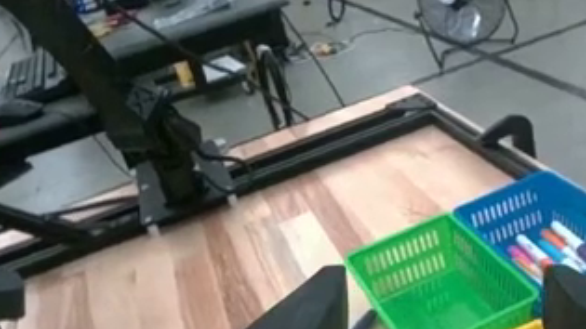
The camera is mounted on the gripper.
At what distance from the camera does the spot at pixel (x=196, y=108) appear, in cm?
About 367.0 centimeters.
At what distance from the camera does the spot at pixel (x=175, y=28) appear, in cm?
About 123.7 centimeters.
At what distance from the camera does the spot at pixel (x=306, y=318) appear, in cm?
About 8.3 centimeters.
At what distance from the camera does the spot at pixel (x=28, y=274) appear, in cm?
About 80.4 centimeters.
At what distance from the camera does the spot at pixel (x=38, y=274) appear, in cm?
About 80.4 centimeters.
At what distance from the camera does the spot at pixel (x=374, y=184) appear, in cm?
About 76.2 centimeters.
